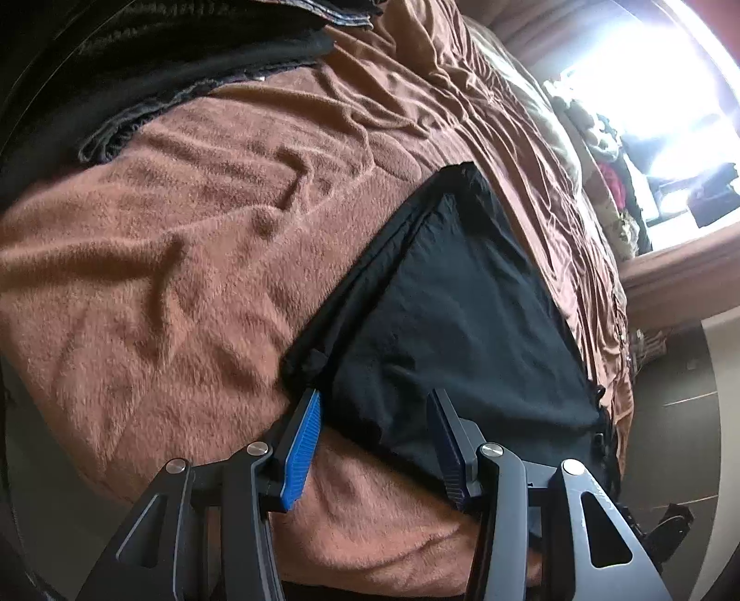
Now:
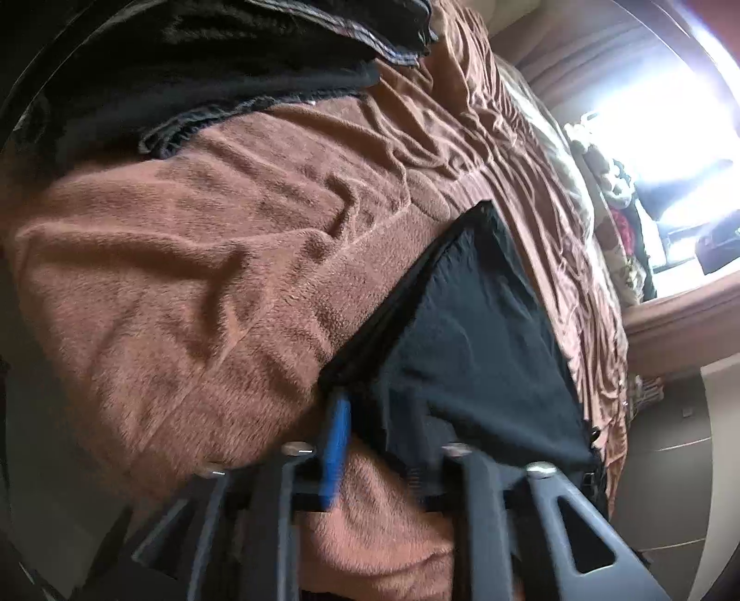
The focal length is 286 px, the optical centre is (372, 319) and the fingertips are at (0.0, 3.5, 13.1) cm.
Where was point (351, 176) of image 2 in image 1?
[304, 145]
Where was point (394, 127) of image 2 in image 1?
[353, 91]
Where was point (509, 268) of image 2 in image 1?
[496, 232]
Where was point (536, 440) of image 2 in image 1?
[538, 407]
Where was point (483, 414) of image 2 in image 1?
[477, 385]
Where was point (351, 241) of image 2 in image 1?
[304, 212]
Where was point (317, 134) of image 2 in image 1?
[266, 108]
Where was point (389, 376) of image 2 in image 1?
[363, 354]
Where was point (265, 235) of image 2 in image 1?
[207, 219]
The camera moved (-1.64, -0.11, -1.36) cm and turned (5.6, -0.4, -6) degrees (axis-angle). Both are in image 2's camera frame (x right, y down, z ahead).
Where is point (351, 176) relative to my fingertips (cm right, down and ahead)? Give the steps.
In image 1: (304, 145)
Lens distortion: too large to triangulate
Estimated depth ≈ 17.5 cm
Right of the camera ≈ -1.4 cm
Down from the camera ≈ -9.6 cm
Offset = (right, down, depth) − fingertips = (-1.4, -9.6, 17.5) − (0.0, 3.5, 13.1) = (-1.4, -13.1, 4.4) cm
Is that point where the fingertips would close? no
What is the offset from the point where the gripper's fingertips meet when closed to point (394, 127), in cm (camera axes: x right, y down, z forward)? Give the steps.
In image 1: (353, 91)
Lens distortion: too large to triangulate
Estimated depth ≈ 23.4 cm
Right of the camera ≈ 2.1 cm
Down from the camera ≈ -18.9 cm
Offset = (right, down, depth) − fingertips = (2.1, -18.9, 23.4) − (0.0, 3.5, 13.1) = (2.1, -22.4, 10.3) cm
Is that point where the fingertips would close? no
